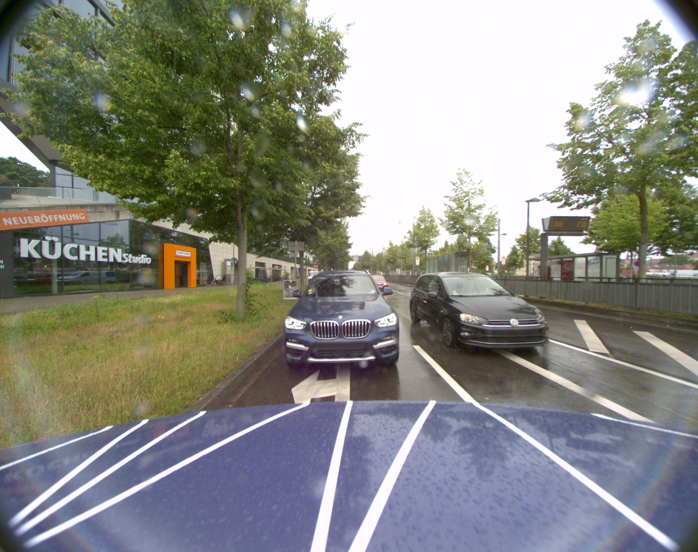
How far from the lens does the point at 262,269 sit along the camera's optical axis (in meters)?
44.2

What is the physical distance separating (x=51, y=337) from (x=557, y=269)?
32.4 metres

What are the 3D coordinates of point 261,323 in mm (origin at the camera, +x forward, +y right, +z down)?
(6958, -2537, 1277)

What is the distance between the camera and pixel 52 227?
13536mm

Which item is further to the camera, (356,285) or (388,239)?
(388,239)

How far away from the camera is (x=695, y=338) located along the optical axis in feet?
17.4

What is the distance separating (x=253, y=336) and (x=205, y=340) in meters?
1.07

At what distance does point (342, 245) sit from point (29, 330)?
3160 centimetres

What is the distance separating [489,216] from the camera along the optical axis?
695 inches

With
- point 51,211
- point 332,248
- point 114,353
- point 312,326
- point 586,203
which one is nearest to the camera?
point 312,326

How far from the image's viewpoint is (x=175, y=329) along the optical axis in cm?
663

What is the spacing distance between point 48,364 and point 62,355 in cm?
127

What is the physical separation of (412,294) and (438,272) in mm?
15500

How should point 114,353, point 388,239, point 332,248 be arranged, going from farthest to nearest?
point 388,239, point 332,248, point 114,353

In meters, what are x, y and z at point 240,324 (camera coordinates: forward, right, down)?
(6.79, -3.06, 1.27)

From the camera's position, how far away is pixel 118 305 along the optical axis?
10.2m

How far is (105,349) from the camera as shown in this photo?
15.0ft

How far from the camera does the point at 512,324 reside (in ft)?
16.9

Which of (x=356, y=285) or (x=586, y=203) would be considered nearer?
(x=356, y=285)

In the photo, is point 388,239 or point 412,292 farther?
point 388,239

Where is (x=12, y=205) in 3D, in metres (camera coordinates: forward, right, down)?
(13.38, -18.46, -4.01)

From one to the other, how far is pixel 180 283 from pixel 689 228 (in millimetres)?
49210

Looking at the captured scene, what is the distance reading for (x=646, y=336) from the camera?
6020 mm
